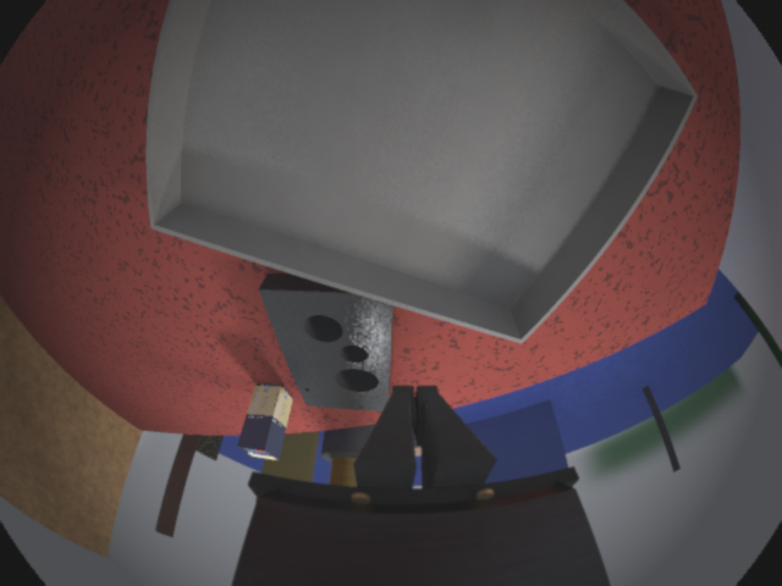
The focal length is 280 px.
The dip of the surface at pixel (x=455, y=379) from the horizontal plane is 0 deg.
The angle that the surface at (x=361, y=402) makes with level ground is 0 deg.
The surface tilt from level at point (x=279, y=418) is 89 deg.
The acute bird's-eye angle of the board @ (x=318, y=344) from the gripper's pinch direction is 89 deg.
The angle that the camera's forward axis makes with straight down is 41 deg.
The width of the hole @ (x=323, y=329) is 2.9 cm.
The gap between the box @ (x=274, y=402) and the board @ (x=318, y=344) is 2.7 cm.
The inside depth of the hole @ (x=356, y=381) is 1.7 cm.
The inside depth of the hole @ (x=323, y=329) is 1.6 cm.
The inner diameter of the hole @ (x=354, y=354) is 2.2 cm.
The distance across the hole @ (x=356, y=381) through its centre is 3.9 cm.
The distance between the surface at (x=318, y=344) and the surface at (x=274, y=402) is 12.2 cm.
